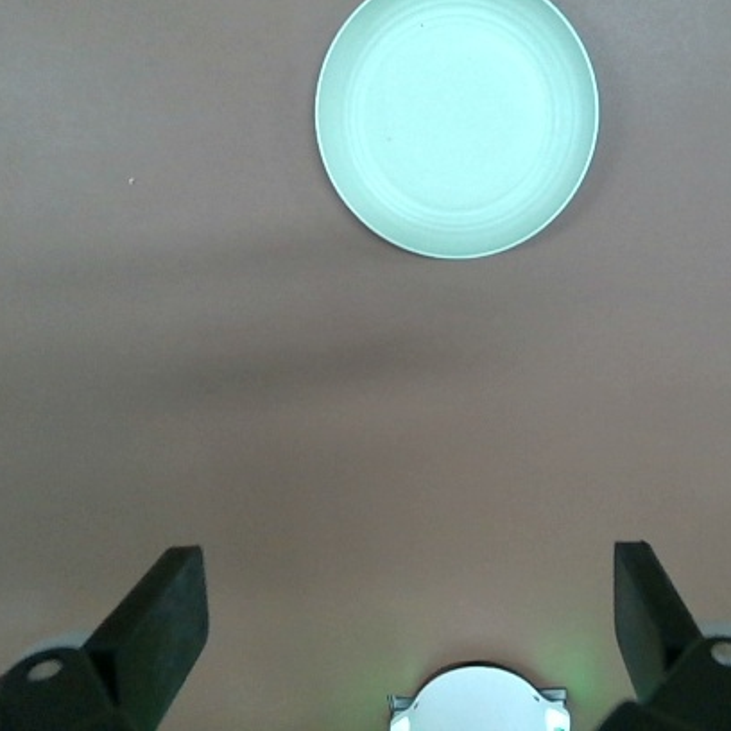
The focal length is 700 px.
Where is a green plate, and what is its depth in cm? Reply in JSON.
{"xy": [455, 113], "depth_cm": 56.4}
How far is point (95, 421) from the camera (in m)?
0.647
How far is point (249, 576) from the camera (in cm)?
68.2
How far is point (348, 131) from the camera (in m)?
0.565
